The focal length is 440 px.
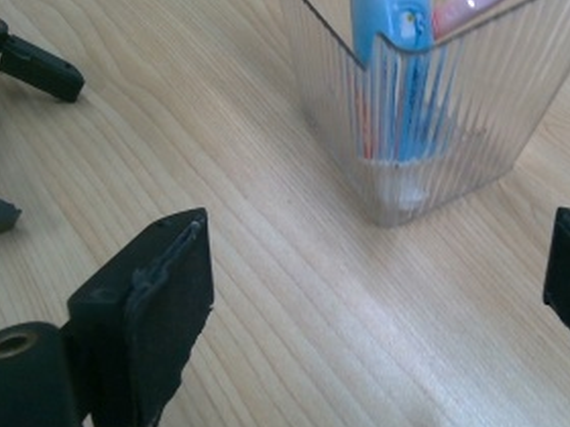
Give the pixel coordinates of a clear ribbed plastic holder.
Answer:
(479,137)

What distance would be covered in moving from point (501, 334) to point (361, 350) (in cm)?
5.9

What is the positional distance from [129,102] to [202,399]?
18.1 cm

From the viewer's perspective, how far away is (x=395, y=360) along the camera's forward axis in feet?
0.58

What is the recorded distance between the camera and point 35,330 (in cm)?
6.9

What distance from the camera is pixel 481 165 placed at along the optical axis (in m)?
0.19

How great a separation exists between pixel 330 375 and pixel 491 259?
0.293 ft

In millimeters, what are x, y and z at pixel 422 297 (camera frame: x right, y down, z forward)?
(60, 37, 189)

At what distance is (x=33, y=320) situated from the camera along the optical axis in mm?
210

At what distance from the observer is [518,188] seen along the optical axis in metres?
0.21

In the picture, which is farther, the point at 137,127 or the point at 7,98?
the point at 7,98

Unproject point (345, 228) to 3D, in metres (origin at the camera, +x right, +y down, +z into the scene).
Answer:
(0.029, 0.007, 0.212)

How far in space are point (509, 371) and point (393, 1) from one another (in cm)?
15.0

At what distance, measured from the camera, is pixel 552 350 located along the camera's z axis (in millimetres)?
169

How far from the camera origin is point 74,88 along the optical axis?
0.27 meters

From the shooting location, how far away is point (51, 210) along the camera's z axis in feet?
0.79

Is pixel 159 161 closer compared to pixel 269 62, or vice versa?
pixel 159 161
